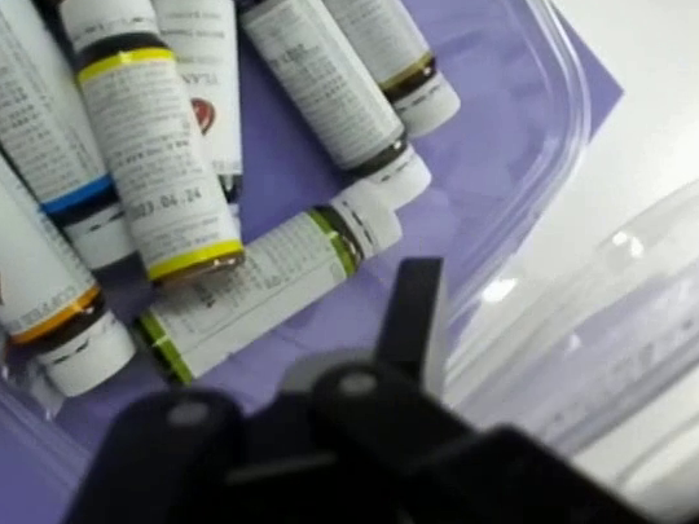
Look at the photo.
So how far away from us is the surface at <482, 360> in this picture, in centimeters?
33.9 centimeters
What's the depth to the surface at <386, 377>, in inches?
4.7 inches
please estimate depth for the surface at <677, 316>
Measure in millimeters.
377 millimeters
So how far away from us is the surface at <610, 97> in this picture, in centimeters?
36.0 centimeters
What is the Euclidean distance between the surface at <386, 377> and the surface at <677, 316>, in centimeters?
28.9 centimeters
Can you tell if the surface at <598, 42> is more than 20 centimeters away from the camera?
yes
